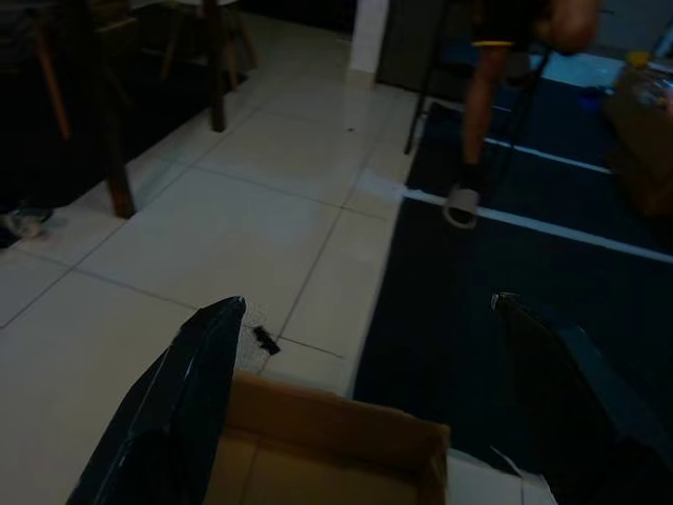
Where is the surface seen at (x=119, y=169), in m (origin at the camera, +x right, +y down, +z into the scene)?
(-0.542, -0.205, 1.062)

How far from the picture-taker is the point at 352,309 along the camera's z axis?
40.48 inches

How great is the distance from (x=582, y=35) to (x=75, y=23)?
45.61 inches

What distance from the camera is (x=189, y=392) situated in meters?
0.075

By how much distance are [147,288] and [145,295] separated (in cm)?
1.9

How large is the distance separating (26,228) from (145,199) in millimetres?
295

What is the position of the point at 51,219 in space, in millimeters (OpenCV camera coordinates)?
(-753, -87, 1122)

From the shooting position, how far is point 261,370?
884mm

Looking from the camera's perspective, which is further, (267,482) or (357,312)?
(357,312)

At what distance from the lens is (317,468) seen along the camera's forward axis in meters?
0.740

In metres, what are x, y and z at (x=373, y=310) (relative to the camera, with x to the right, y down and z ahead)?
(0.090, 0.142, 1.032)

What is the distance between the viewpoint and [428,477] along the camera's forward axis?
0.659 metres

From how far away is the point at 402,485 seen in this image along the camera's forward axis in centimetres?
73.2

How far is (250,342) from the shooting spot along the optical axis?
93.3cm

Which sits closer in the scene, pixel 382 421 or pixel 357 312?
pixel 382 421

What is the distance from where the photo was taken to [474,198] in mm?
1319

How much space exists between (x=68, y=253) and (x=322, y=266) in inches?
24.68

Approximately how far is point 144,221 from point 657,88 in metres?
1.788

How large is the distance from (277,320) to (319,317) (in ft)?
0.321

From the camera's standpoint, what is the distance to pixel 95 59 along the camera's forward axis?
35.97 inches
